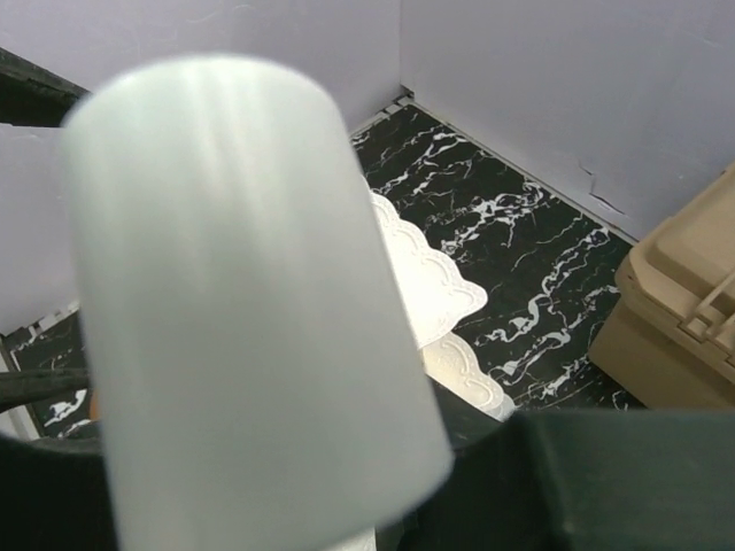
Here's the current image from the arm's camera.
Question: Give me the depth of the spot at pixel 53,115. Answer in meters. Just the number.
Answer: 0.161

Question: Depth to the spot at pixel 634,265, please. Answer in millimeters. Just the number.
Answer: 425

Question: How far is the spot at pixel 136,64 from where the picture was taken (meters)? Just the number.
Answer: 0.549

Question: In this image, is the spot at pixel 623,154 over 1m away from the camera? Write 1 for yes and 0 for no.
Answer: 0

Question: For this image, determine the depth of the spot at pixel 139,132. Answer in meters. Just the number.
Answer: 0.069

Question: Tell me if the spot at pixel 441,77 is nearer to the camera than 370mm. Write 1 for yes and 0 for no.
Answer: 0

